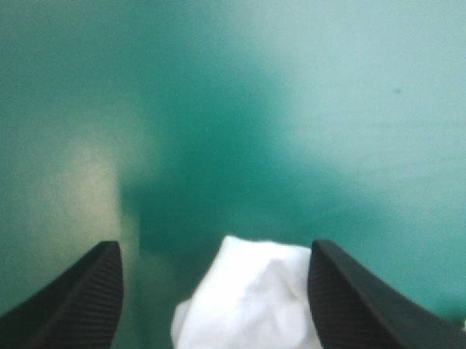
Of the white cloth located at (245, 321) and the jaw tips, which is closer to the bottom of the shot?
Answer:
the white cloth located at (245, 321)
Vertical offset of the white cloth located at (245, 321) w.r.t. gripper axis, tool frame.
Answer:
down 0.6 inches
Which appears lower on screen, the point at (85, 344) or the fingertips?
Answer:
the point at (85, 344)
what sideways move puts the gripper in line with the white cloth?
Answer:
right 0.3 inches
